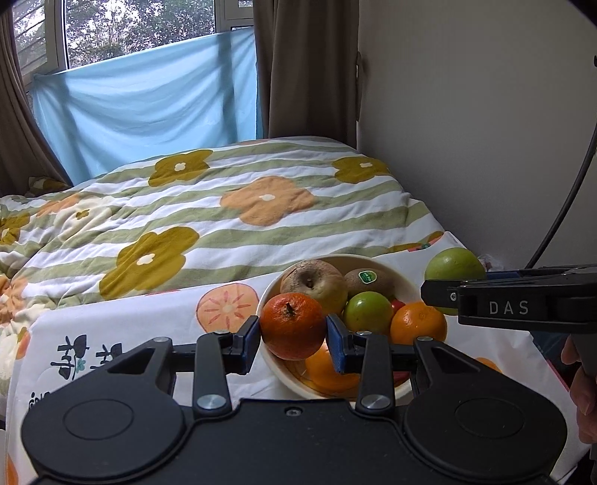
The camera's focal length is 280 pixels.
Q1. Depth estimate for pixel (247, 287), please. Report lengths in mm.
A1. 366

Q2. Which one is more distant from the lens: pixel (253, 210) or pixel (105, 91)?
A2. pixel (105, 91)

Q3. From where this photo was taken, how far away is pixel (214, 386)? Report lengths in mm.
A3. 69

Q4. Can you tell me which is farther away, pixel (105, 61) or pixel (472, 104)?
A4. pixel (105, 61)

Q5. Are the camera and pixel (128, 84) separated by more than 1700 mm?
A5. No.

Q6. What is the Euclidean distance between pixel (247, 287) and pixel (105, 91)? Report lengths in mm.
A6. 1460

